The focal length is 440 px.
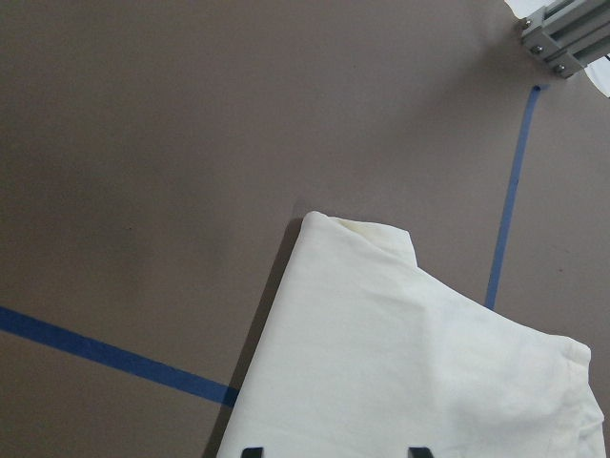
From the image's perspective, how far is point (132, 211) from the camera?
24.4 centimetres

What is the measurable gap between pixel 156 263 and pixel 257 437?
0.112 m

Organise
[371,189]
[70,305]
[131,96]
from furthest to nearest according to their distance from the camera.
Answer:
[371,189] → [131,96] → [70,305]

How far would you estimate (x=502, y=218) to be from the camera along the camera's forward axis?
0.371m

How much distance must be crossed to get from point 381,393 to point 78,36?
0.284 metres

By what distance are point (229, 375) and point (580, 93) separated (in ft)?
1.445

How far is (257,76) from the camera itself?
0.294 meters

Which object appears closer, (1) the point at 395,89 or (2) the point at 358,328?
(2) the point at 358,328

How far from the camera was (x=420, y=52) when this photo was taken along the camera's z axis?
364 mm

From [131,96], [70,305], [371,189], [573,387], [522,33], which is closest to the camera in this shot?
[70,305]

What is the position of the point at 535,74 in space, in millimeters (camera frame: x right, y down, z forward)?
(220, -150, 423)

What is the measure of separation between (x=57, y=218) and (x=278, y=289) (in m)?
0.128

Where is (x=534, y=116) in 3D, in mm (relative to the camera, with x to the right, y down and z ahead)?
(213, -107, 412)

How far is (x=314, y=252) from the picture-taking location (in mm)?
288

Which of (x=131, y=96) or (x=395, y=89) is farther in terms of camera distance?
(x=395, y=89)

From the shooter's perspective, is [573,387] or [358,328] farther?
[573,387]

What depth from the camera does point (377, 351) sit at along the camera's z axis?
296mm

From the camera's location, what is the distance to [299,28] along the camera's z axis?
1.038ft

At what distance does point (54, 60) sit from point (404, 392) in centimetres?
29.3

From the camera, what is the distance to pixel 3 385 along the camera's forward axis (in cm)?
20.4

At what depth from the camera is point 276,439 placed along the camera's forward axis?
253mm

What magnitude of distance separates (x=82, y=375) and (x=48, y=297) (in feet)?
0.138

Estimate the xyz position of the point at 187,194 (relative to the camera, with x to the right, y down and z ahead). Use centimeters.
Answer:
(-6.8, -2.2, 25.7)
